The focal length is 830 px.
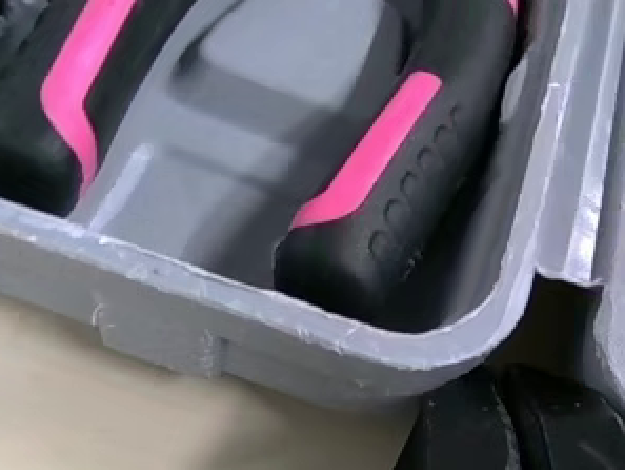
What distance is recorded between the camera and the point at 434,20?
104mm

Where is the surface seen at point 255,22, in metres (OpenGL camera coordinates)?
(-0.007, 0.027, -0.109)

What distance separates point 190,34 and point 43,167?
3.2 centimetres

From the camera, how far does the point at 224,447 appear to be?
9.1 centimetres

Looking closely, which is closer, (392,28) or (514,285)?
(514,285)

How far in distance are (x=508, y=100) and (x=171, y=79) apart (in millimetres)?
40

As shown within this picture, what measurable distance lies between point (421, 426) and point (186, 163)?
1.66 inches

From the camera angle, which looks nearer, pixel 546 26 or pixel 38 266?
pixel 38 266

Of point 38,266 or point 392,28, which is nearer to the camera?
point 38,266

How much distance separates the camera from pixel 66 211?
8.9 centimetres

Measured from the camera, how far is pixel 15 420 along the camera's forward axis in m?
0.091

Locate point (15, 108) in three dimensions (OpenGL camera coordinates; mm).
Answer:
(-28, 12, -84)

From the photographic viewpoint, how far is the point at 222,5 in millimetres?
113

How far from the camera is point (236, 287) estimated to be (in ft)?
0.244

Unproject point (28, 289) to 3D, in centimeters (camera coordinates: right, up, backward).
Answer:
(-2.7, -0.5, -8.3)

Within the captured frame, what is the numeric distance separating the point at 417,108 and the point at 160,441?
1.79 inches

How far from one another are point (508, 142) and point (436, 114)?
0.011m

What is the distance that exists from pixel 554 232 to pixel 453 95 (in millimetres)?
20

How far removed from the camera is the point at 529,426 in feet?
0.249

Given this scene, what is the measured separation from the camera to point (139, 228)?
95 millimetres

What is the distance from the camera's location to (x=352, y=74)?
107mm
